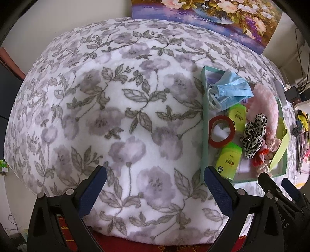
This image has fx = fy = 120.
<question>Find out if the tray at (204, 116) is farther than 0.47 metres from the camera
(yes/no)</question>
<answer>No.</answer>
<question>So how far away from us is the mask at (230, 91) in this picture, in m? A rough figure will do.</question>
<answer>0.17 metres.</answer>
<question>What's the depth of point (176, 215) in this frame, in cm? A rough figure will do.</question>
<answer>18 centimetres.</answer>
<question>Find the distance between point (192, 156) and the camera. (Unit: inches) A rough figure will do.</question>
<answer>8 inches.</answer>
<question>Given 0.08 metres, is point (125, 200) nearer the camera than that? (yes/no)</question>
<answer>No.</answer>
